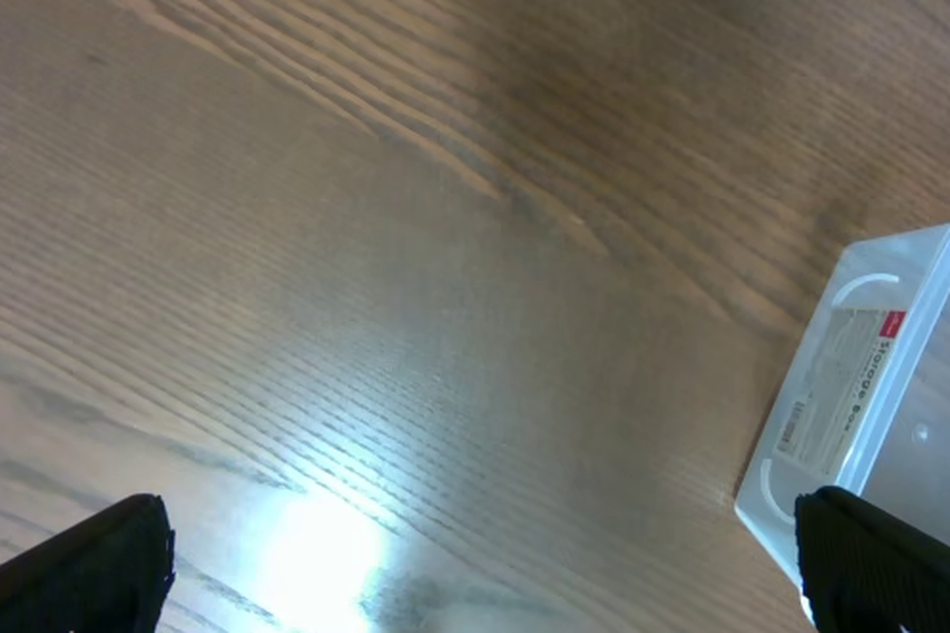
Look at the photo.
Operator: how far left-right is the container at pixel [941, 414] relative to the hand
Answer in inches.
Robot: Roughly 9.6 inches right.
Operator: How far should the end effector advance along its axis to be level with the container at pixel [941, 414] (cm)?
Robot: 21.0 centimetres ahead.
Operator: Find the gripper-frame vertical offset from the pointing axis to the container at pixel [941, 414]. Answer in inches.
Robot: It's 5.4 inches down in the gripper's frame.
